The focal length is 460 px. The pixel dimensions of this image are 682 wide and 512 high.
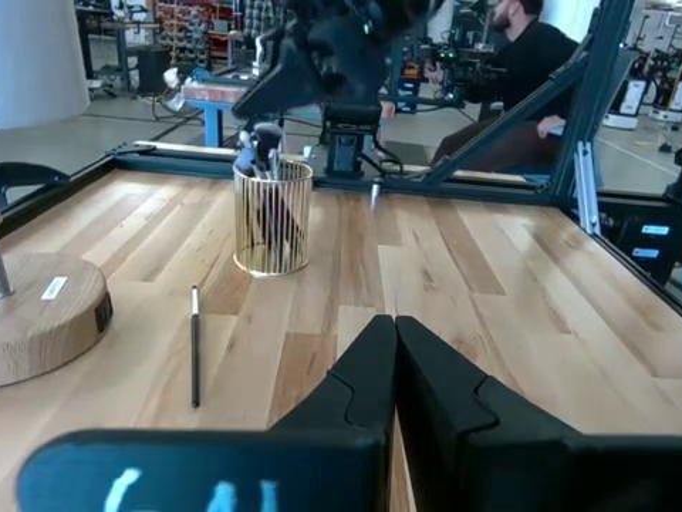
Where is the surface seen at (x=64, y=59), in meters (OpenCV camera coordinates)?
(-0.164, -0.117, 0.278)

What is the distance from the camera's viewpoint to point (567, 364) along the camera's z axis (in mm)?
380

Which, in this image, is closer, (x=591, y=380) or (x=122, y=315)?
(x=591, y=380)

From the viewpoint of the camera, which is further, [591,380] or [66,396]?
[591,380]

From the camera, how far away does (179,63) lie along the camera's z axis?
15.639 feet

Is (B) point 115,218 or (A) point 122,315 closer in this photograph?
(A) point 122,315

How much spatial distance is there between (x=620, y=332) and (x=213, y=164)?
61.7 cm

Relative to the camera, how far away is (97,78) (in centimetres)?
489.1

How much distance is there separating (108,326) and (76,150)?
11.475 ft

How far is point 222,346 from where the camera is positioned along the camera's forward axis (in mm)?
372

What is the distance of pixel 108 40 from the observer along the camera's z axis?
4782mm

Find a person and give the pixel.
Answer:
(524, 57)

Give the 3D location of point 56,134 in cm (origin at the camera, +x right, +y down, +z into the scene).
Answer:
(-223.3, -95.4, 368.0)

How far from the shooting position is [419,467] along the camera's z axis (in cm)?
7.9

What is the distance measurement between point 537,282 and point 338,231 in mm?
247

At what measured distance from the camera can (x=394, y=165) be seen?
0.830 metres

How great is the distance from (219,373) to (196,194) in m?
0.395

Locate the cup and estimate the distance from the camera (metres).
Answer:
(273, 215), 0.449 metres

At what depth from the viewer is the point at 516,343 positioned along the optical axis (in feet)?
1.319
